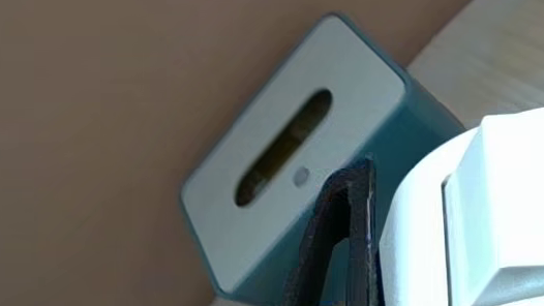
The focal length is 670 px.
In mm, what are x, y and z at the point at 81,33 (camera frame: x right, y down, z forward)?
(-108, -68, 416)

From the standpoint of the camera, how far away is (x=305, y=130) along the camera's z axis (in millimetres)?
416

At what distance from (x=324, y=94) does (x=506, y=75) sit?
0.127 m

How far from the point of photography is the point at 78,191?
0.466 meters

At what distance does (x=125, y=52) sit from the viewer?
0.432 m

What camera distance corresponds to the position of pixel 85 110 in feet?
1.444

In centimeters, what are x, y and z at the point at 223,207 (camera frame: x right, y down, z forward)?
(-2.9, 3.6, 44.0)

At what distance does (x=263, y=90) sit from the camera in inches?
18.31

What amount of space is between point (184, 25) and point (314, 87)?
0.089 m

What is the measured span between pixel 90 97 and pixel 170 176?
81 mm

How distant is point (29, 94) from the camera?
423 mm

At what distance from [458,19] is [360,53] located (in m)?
0.131

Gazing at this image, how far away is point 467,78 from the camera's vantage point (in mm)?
465

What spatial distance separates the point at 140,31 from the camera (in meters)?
0.428

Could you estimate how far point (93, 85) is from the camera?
0.435 meters

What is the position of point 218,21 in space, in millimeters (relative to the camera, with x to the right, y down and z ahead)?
(-31, -82, 443)
